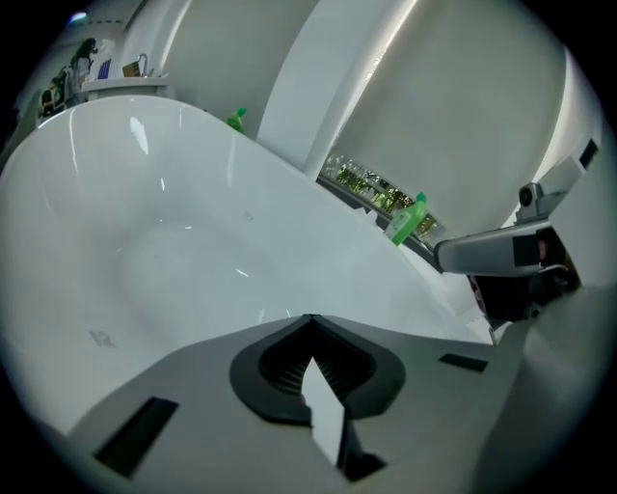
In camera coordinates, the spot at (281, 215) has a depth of 16.5 in.
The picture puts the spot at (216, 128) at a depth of 14.9 in.
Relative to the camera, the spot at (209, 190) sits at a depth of 18.5 in.
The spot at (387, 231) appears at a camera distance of 17.6 in.
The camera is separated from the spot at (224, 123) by 15.0 in.
